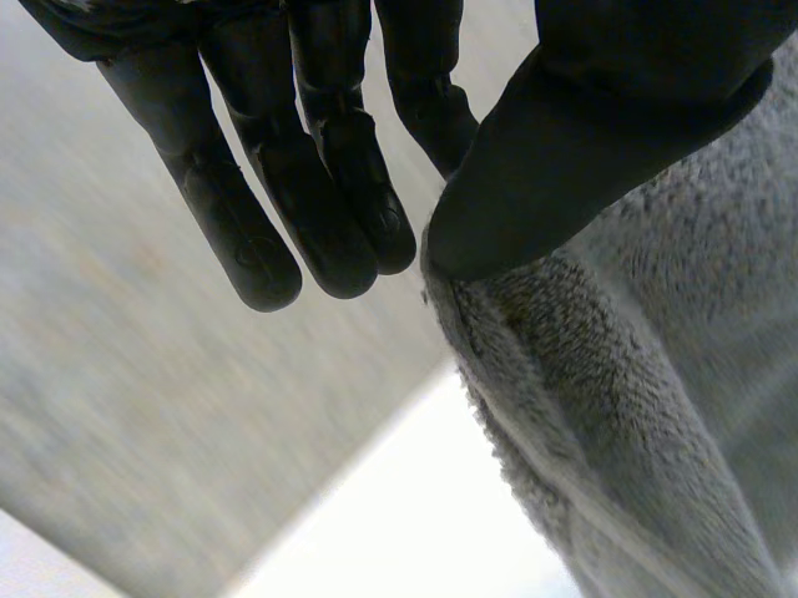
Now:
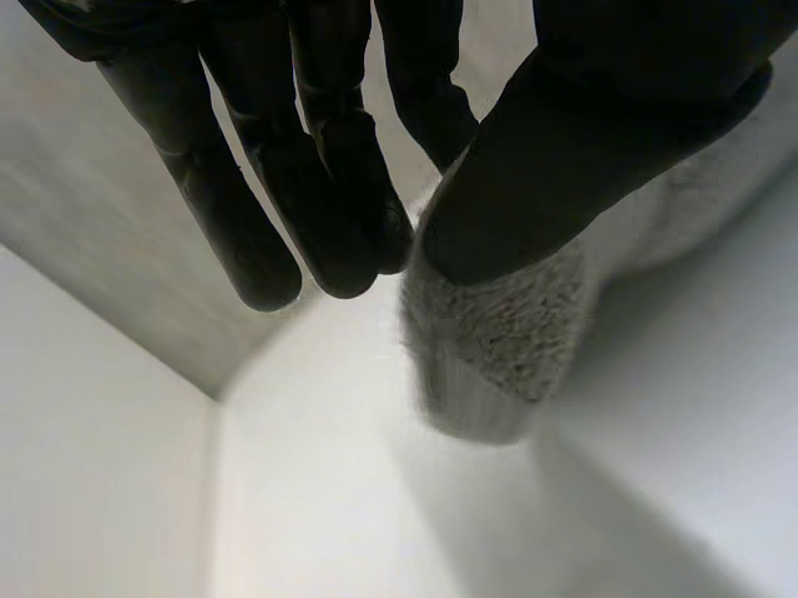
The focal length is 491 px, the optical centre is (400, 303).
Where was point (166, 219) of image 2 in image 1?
[155, 447]
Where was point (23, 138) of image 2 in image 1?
[18, 380]
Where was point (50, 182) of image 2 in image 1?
[40, 420]
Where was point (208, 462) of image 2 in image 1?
out of view
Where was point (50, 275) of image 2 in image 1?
[24, 516]
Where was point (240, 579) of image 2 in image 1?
out of view
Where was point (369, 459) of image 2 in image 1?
out of view
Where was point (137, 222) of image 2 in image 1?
[125, 452]
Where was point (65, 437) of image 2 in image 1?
out of view
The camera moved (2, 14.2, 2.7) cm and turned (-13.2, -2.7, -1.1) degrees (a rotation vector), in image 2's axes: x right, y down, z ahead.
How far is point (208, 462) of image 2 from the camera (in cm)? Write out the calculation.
Same point in image 1: out of view, so can't triangulate
Depth by eye ≈ 58.0 cm
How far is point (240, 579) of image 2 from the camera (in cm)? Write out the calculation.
Same point in image 1: out of view, so can't triangulate
Depth by eye ≈ 39.6 cm
